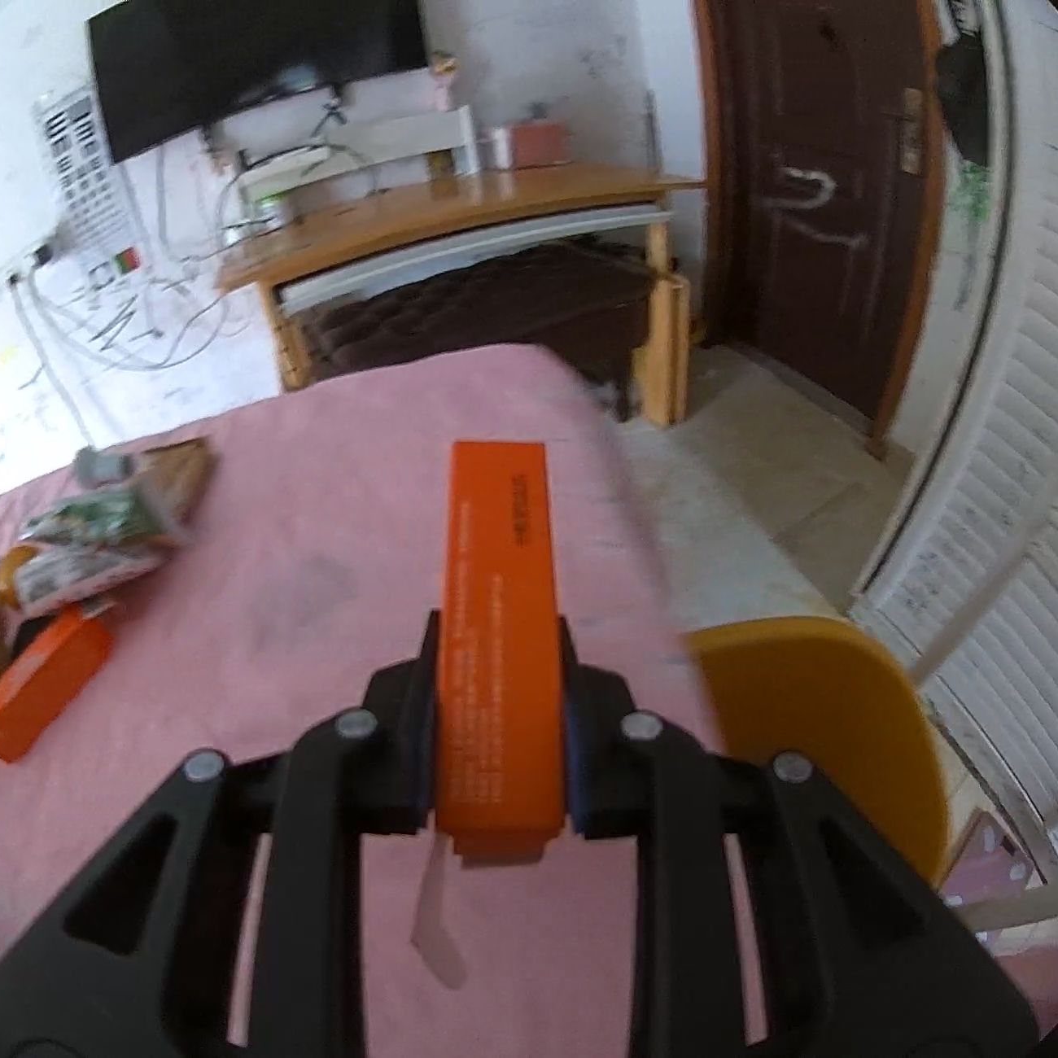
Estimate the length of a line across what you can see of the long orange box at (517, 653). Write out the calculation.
Physical size ≈ 2.5 cm
Endpoints: (435, 653), (564, 653)
Apparent size = 564 − 435 = 129 px
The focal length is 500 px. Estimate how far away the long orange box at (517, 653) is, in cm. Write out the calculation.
Depth = focal length × physical size / apparent size = 500 × 2.5 / 129 = 9.7 cm
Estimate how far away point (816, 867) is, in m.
0.04
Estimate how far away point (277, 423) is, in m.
0.29
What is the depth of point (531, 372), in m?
0.29
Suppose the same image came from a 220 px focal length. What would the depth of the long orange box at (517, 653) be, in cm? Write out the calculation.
Depth = focal length × physical size / apparent size = 220 × 2.5 / 129 = 4.3 cm
